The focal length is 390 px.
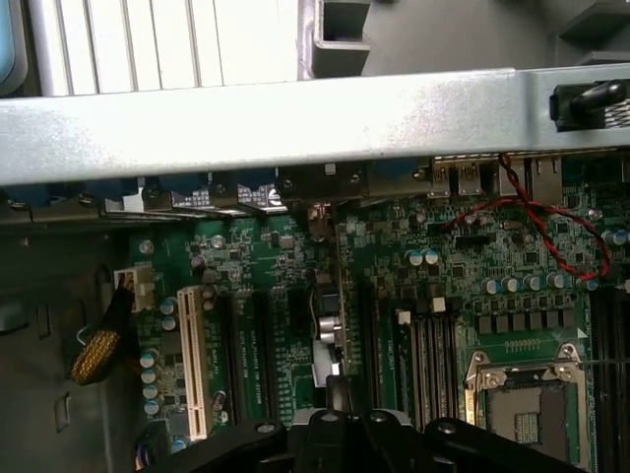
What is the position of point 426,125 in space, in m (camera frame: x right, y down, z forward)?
(0.023, -0.023, 0.078)

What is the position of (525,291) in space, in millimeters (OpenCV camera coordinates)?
(129, 31, 235)

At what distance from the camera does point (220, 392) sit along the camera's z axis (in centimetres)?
23.0

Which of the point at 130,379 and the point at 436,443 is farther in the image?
the point at 130,379

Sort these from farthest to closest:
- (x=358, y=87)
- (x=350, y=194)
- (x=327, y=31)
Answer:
(x=327, y=31), (x=350, y=194), (x=358, y=87)

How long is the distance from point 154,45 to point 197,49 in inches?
1.02

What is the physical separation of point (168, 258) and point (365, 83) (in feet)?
0.59

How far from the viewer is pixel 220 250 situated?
228 mm

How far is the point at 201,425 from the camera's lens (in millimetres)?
218

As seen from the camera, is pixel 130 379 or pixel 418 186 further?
pixel 130 379

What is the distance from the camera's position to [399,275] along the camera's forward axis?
0.23m

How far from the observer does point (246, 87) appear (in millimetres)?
77

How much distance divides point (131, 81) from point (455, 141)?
0.711ft

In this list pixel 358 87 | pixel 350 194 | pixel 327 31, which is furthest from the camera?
pixel 327 31

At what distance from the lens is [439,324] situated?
23.0cm

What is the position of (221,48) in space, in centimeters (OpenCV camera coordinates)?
(-5.5, -11.5, 23.0)

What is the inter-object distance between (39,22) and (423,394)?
31.7 centimetres

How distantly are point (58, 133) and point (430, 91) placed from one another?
7.4cm

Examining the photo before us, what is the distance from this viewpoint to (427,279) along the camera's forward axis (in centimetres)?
23.3

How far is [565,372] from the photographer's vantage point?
234 mm

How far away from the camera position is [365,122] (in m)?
0.08

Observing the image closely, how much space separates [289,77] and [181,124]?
17.4 centimetres
